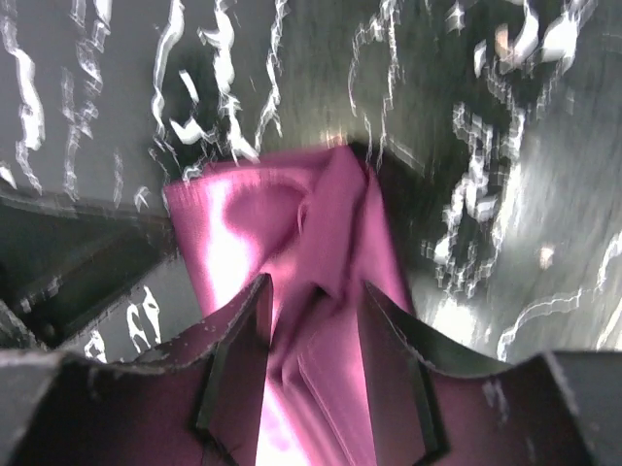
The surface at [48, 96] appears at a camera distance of 8 inches.
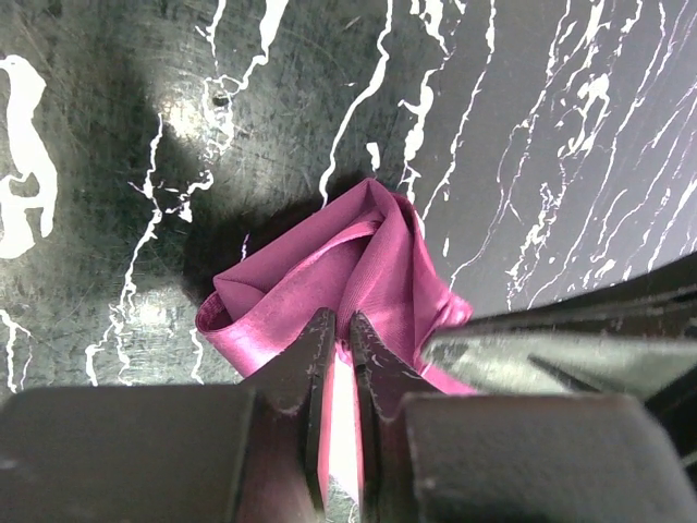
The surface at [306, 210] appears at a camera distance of 6 inches.
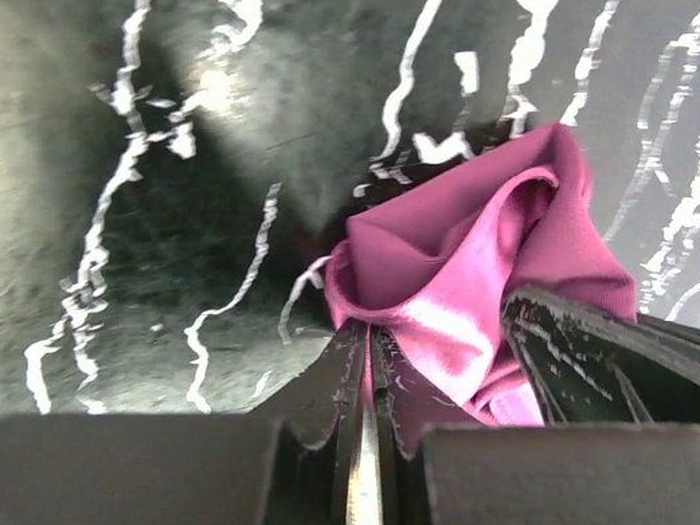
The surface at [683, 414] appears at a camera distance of 4 inches.
